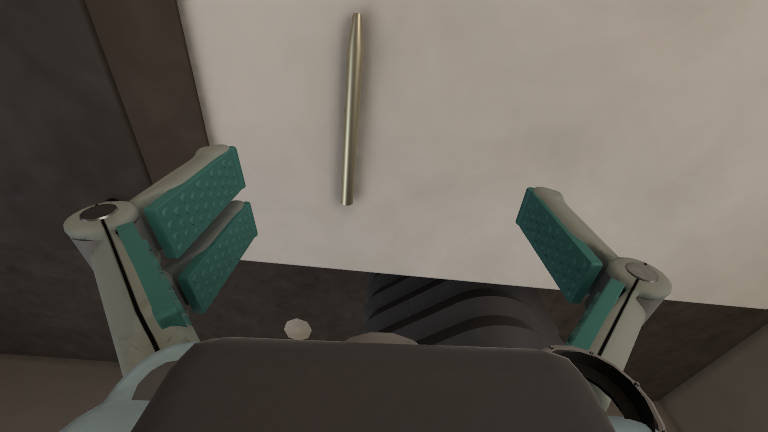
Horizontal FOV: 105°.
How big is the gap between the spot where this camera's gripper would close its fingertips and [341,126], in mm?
139

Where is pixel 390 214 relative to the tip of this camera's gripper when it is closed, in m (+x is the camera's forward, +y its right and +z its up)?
(0.167, 0.006, -0.006)

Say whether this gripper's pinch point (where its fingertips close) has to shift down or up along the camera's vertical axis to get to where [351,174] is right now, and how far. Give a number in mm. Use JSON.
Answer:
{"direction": "up", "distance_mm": 29}

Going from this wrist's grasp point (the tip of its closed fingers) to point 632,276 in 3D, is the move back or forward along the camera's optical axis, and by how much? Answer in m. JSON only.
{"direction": "back", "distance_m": 0.050}

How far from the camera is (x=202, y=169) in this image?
101 mm

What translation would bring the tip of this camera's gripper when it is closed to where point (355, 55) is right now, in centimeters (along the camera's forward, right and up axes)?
(7.5, -2.0, 10.4)

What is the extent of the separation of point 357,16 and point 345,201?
0.144 meters

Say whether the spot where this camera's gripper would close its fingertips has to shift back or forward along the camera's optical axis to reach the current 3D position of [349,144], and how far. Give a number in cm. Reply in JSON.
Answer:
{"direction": "forward", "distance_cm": 11.2}

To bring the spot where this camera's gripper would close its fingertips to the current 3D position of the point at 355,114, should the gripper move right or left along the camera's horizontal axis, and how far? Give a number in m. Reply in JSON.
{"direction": "left", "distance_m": 0.022}

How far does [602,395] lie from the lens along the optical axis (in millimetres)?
62

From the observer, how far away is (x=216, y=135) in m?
0.254

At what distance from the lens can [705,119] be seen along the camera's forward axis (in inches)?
9.51

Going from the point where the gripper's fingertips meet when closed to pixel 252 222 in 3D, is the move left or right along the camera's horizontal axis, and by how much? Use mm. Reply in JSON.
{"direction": "left", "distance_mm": 61}

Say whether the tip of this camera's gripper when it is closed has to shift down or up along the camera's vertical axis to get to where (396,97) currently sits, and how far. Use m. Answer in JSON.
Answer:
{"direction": "up", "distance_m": 0.086}

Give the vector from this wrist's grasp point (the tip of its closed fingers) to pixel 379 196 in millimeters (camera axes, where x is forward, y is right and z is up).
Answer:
(155, -5, 11)

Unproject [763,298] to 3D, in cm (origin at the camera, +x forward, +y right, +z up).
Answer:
(36.4, 46.3, -10.1)

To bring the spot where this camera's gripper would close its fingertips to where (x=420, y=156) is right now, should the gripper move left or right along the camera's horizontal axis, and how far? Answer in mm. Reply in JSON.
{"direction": "right", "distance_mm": 32}

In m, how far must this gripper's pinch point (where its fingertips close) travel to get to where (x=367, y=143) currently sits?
0.136
